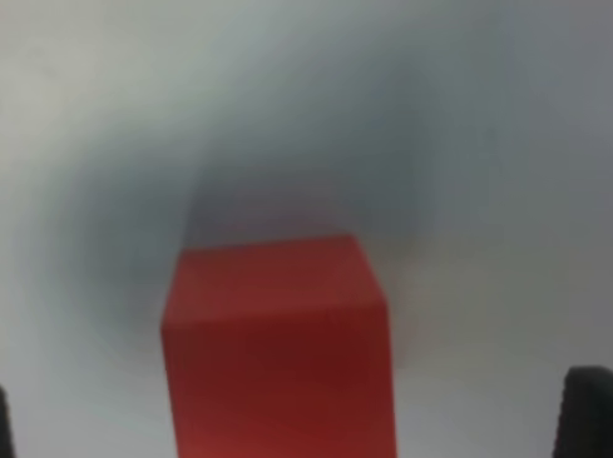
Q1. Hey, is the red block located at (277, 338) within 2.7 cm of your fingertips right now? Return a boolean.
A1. True

